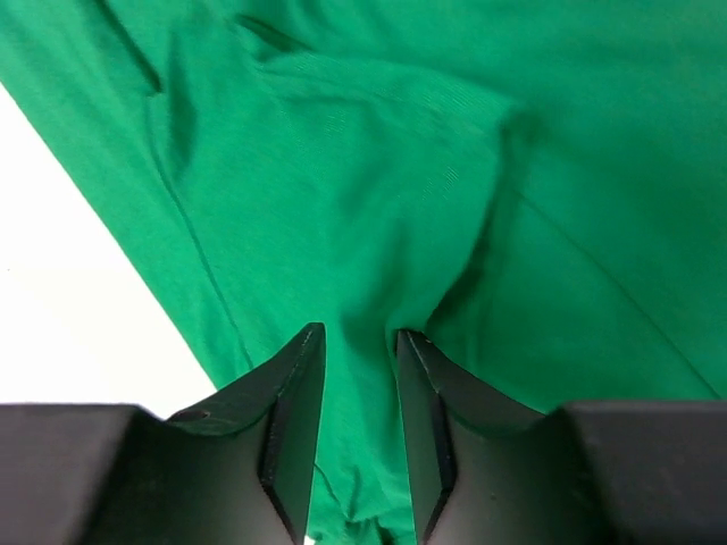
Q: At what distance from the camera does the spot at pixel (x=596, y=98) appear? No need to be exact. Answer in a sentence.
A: The estimated depth of the spot at pixel (x=596, y=98) from the camera is 4 inches.
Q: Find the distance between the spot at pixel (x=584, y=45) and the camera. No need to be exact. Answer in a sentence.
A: The z-distance from the camera to the spot at pixel (x=584, y=45) is 4 inches.
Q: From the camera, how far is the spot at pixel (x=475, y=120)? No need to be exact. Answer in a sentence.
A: Measured from the camera, the spot at pixel (x=475, y=120) is 4 inches away.
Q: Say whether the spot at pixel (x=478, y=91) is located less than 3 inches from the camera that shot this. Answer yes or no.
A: no
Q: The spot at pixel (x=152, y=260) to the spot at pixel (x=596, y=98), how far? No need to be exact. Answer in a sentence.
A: The 3D distance between the spot at pixel (x=152, y=260) and the spot at pixel (x=596, y=98) comes to 8 inches.
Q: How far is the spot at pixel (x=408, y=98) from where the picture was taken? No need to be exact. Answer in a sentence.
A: In this image, the depth of the spot at pixel (x=408, y=98) is roughly 4 inches.
